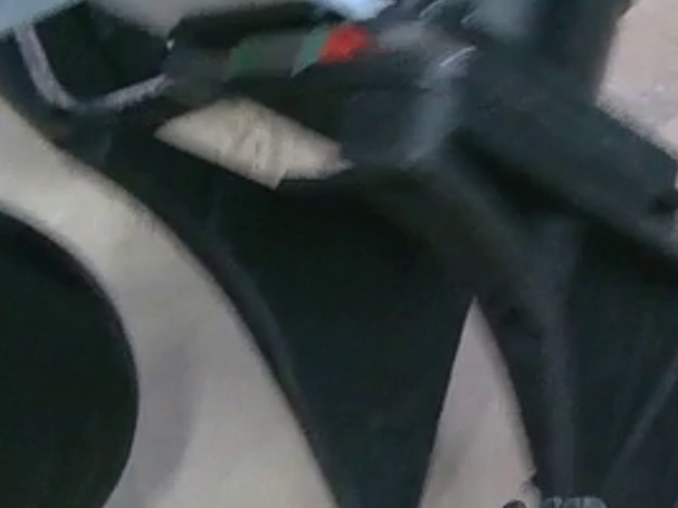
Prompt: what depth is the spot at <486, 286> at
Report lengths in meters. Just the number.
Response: 0.175

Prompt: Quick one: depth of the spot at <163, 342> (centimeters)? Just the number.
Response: 33.1

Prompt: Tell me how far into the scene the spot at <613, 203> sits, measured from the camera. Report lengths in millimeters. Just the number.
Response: 176

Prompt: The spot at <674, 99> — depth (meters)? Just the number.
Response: 0.415

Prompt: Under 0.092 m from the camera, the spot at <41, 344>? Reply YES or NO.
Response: NO

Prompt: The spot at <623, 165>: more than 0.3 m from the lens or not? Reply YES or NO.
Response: NO

